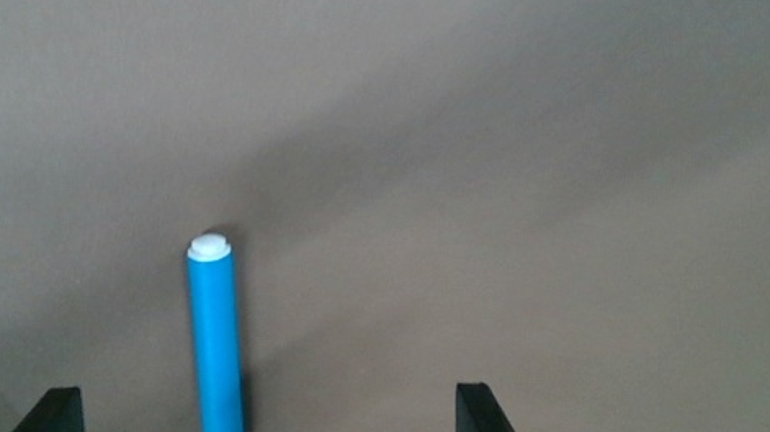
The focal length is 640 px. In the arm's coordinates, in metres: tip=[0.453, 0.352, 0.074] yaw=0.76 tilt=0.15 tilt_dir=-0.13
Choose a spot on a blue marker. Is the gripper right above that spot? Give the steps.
Blue marker: at (213, 279)
Spot straight below the gripper: (262, 280)
Gap right in the image ~ -0.018 m
Gap up in the image ~ 0.007 m
Image right, in the arm's axes = (cos(yaw), sin(yaw)) = (cos(0.76), sin(0.76)) = (0.725, 0.689)
Image up, in the arm's axes = (-sin(yaw), cos(yaw)) = (-0.689, 0.725)
Move = gap right * image right + gap up * image up = -0.018 * (0.725, 0.689) + 0.007 * (-0.689, 0.725) = (-0.018, -0.007) m
Target = tip + move = (0.453, 0.352) + (-0.018, -0.007) = (0.435, 0.345) m
Length of the move = sqrt((-0.018)**2 + (-0.007)**2) = 0.019 m
Lined up (within 0.02 m)? 0.019 < 0.02, so yes
